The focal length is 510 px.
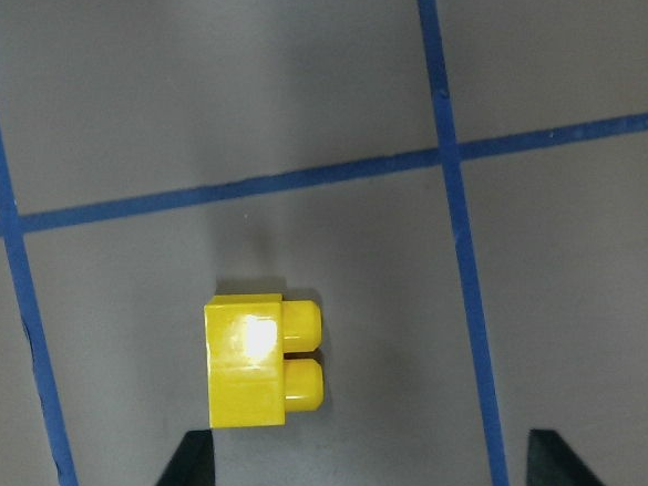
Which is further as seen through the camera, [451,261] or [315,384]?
[451,261]

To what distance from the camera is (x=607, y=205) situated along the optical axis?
0.929 ft

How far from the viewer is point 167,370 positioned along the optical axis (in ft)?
0.921

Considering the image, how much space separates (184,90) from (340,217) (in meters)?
0.106

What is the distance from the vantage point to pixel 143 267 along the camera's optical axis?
0.277 m

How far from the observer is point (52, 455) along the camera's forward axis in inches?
11.04

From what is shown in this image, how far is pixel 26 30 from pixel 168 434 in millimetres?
226

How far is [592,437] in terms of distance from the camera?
29.1cm

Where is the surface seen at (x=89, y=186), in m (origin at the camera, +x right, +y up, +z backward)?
(-0.124, 0.030, -0.274)

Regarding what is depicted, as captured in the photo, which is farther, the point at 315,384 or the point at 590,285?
the point at 590,285

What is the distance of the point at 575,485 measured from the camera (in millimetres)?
113

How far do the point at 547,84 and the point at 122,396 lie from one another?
0.942 feet

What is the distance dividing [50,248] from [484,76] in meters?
0.249

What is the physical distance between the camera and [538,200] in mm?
282

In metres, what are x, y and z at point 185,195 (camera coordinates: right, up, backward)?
(-0.074, 0.025, -0.276)

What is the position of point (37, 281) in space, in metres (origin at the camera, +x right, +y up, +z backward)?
(-0.153, -0.021, -0.276)

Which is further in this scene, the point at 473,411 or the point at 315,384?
the point at 473,411

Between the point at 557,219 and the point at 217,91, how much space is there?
19.7cm

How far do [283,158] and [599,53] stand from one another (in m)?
0.182

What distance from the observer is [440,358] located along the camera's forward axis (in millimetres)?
285

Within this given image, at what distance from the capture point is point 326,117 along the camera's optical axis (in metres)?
0.275
